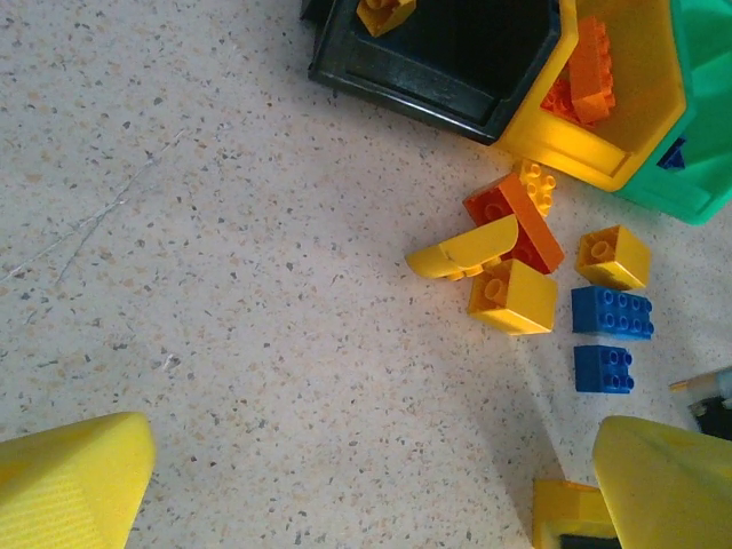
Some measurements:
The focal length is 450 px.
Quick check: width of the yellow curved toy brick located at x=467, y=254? Around 24 millimetres across.
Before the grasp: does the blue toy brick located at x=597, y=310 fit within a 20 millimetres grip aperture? No
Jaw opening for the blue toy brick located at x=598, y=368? Maybe 36 millimetres.
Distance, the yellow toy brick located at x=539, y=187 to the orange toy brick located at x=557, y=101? Around 63 millimetres, point to point.
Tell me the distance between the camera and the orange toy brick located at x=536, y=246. It's about 265 millimetres away.
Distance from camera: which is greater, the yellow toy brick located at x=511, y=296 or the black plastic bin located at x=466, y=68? The black plastic bin is further.
